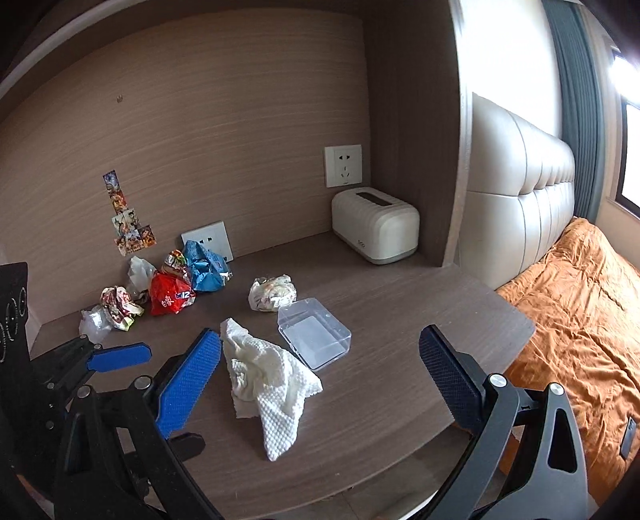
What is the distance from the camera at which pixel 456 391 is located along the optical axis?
0.071 meters

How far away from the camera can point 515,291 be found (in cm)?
58.0

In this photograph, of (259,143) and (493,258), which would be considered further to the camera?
(493,258)

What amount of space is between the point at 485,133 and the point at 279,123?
1.561 feet

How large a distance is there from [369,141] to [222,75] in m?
0.325

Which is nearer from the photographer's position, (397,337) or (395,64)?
(397,337)

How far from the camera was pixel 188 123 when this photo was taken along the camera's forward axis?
318mm

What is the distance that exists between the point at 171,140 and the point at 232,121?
0.109 metres

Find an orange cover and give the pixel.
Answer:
[579, 312]

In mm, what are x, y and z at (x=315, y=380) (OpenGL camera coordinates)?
(-5, -119, -231)

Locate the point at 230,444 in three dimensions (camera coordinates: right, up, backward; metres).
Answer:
(-0.088, -0.179, -0.182)

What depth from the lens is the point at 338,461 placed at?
16.9cm

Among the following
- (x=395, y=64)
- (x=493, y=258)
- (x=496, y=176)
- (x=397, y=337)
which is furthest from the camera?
(x=493, y=258)

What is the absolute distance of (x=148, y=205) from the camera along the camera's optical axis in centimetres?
35.1

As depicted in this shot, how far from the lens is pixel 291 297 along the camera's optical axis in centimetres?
33.3

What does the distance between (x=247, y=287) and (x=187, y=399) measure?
1.086 ft

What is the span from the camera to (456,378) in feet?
0.239

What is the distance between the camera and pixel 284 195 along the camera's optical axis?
459 millimetres
